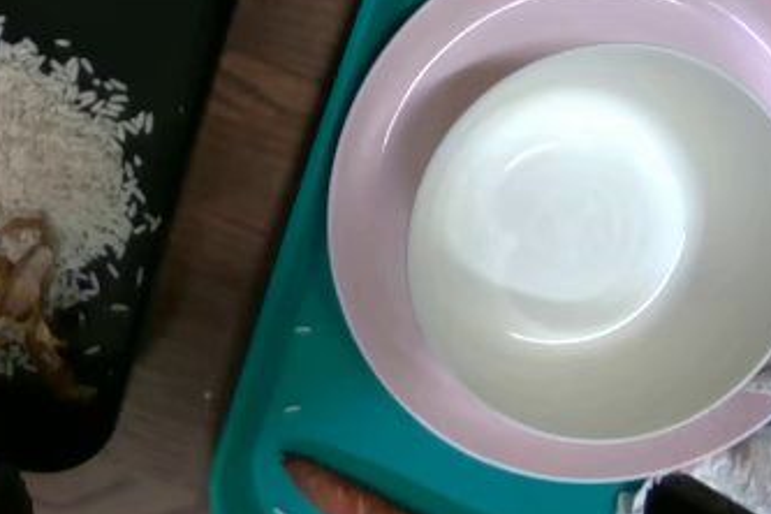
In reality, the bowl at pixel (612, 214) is 12.3 centimetres wide.
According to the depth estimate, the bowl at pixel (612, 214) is 26.3 centimetres from the camera.
